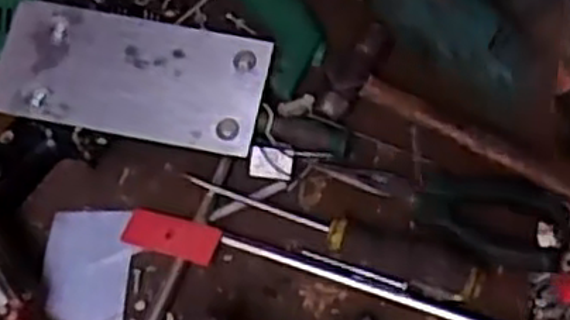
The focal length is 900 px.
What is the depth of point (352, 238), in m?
0.525
